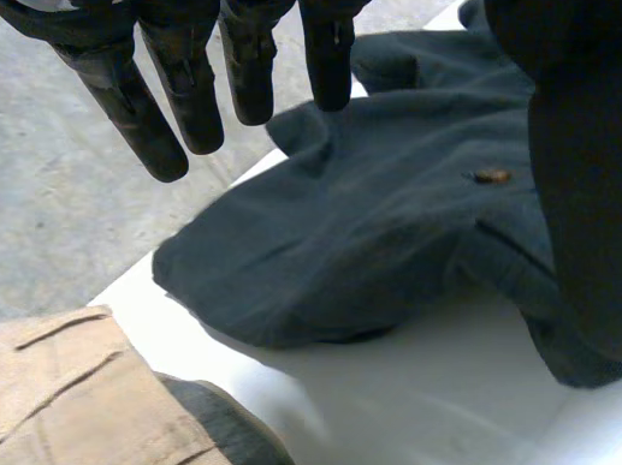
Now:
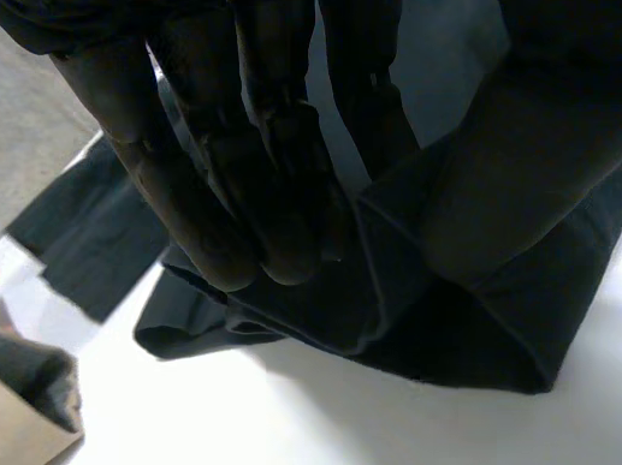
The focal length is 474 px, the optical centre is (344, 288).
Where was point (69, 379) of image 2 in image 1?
out of view
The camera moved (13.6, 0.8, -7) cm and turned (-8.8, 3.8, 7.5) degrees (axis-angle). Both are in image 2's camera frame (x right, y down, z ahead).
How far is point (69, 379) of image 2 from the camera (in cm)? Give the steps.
Same point in image 1: out of view, so can't triangulate
Estimated depth ≈ 26.1 cm
